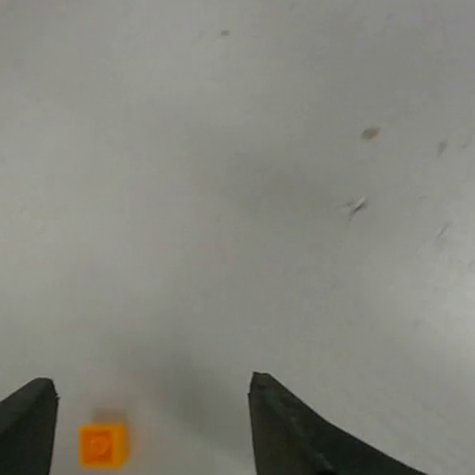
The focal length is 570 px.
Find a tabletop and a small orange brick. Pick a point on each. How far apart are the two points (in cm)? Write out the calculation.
Tabletop: at (184, 139), depth ≈ 22.3 cm
Small orange brick: at (104, 445), depth ≈ 21.6 cm
Difference in the image plane ≈ 12.2 cm
Depth difference = 22.3 − 21.6 = 0.7 cm
Distance = √(difference in the image plane² + depth difference²) = √(12.2² + 0.7²) = 12.2 cm
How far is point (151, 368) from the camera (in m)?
0.221
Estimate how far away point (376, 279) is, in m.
0.198
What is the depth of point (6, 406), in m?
0.121
